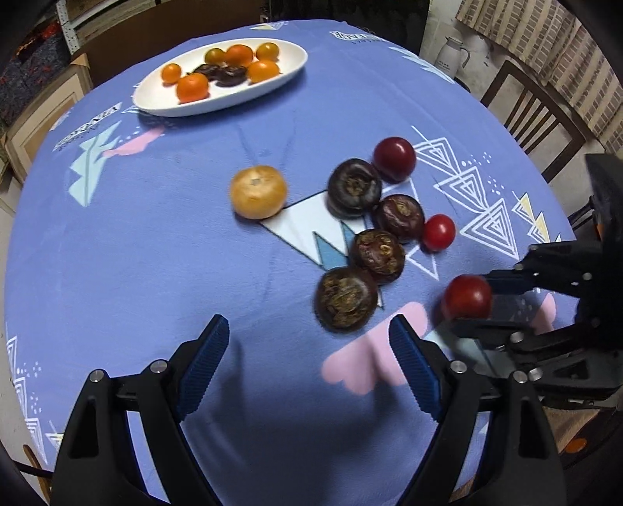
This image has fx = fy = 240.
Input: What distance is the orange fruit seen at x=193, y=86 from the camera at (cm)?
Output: Maybe 20.6 cm.
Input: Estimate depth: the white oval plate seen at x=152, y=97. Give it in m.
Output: Maybe 0.230 m.
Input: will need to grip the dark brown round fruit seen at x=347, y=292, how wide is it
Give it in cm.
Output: About 3.9 cm.
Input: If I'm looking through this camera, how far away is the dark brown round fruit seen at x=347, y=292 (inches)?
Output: I'd estimate 5.5 in.
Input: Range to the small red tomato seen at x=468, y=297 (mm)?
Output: That's 125 mm.
